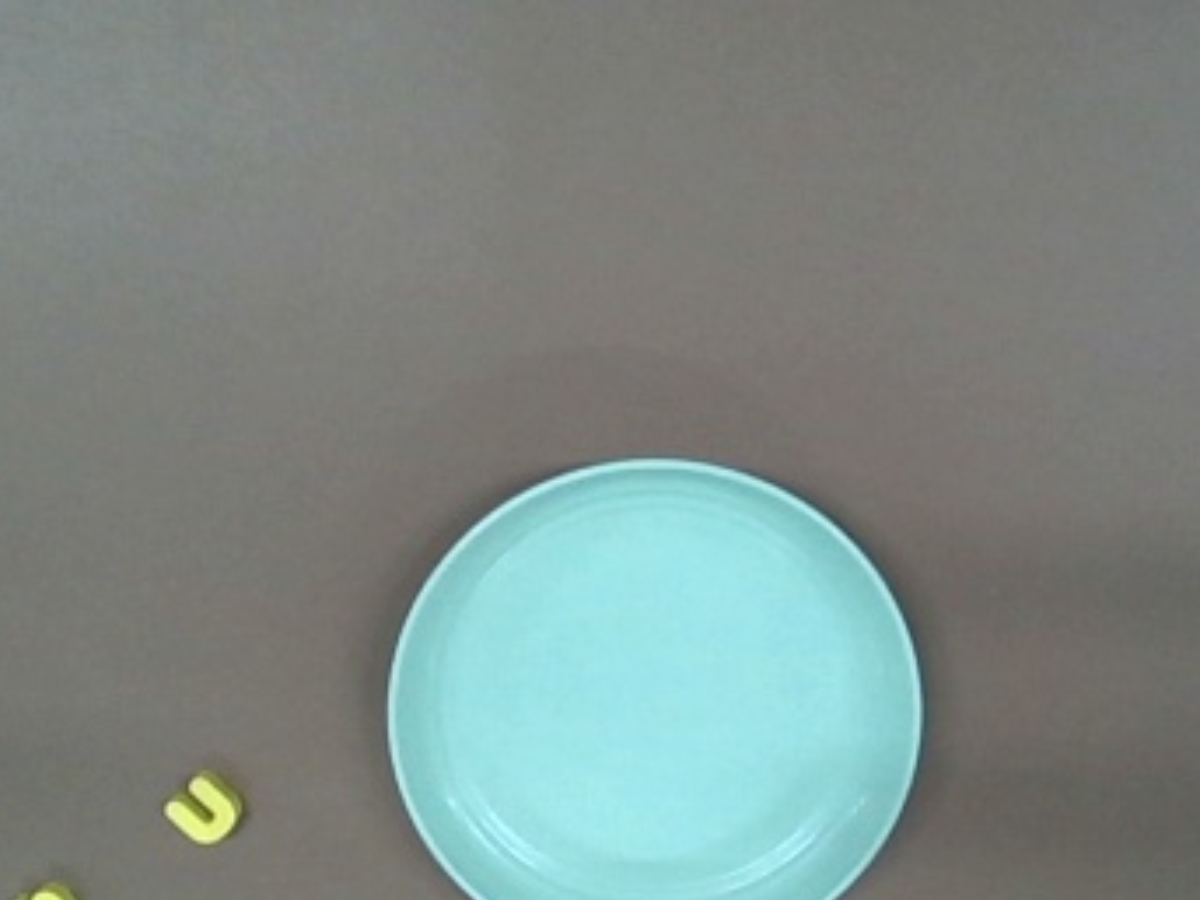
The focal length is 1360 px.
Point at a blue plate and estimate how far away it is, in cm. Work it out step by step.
Pixel: (652, 674)
Edges: (390, 714), (921, 714)
Span in pixels = 921 − 390 = 531 px
Actual span ≈ 19.7 cm
Distance = focal length × actual span / span in pixels = 1360 × 19.7 / 531 = 50.5 cm
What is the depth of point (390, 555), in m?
0.51
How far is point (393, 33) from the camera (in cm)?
46.1
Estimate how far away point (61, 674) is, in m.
0.52
